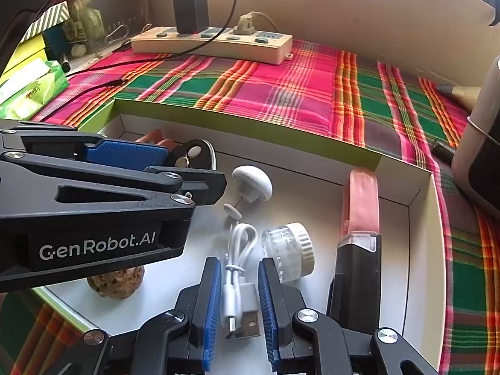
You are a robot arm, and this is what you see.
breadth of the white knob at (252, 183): 1.9 centimetres
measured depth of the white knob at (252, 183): 14.4 centimetres
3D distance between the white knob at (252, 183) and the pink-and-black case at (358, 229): 6.2 centimetres
